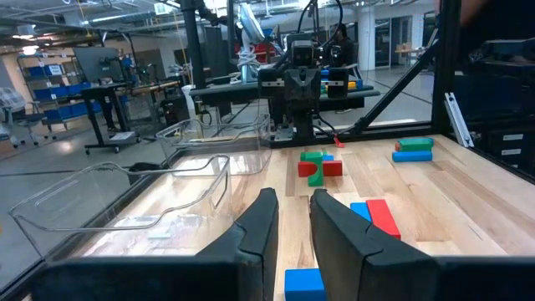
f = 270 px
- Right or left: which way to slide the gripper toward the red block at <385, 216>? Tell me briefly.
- To grasp the red block at <385, 216>, the jaws have to slide right.
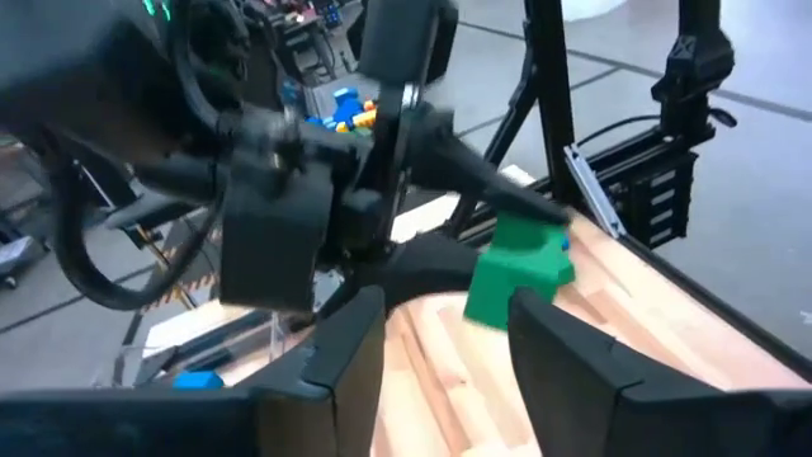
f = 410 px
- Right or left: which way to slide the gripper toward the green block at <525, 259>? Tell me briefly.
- To grasp the green block at <525, 259>, the jaws have to slide right.
